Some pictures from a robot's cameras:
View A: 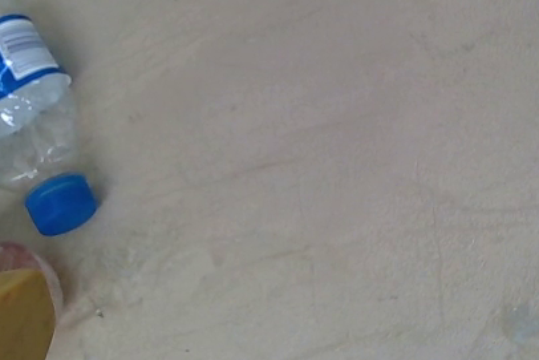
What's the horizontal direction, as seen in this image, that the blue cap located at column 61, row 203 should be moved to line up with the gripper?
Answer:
right
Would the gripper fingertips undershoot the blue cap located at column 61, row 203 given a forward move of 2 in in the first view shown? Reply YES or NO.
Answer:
YES
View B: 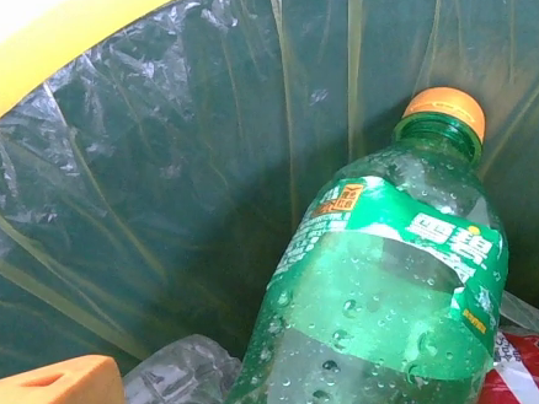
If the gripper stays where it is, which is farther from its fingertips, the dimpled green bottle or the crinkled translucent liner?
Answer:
crinkled translucent liner
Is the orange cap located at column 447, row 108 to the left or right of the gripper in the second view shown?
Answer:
right
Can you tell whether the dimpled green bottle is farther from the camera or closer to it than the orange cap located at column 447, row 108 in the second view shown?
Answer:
closer
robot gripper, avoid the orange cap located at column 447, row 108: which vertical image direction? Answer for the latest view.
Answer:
down
